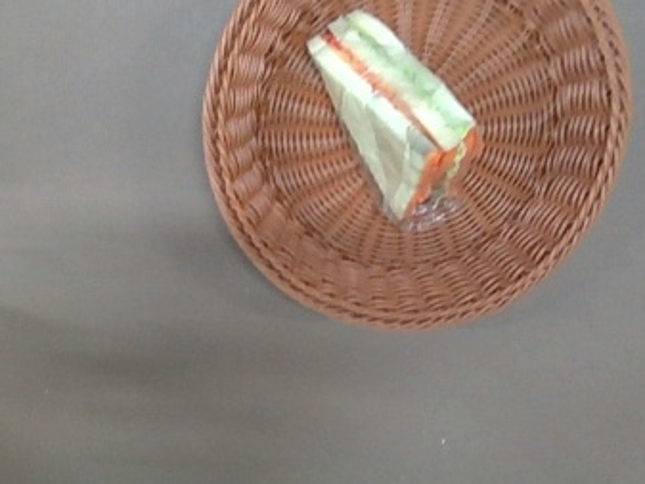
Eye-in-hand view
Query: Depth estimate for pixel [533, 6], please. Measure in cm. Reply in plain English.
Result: 54.7 centimetres or so.
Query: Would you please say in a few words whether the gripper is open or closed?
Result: Can't tell; no gripper visible
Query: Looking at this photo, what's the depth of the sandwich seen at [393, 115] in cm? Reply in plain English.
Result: Maybe 47.7 centimetres.
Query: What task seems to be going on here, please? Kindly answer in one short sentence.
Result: The task seems to be moving a wrapped food item into or out of a woven container.
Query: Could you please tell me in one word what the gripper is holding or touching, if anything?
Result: Nothing
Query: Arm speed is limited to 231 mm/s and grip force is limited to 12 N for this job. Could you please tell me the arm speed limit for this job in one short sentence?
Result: The arm speed limit is 231 mm/s.
